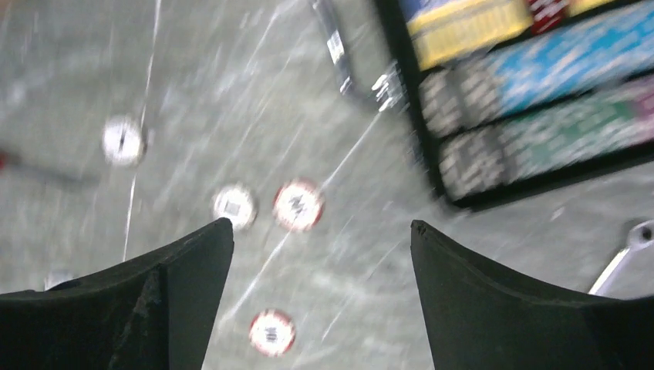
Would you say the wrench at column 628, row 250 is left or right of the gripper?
right
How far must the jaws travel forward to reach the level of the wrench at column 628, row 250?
~1.7 in
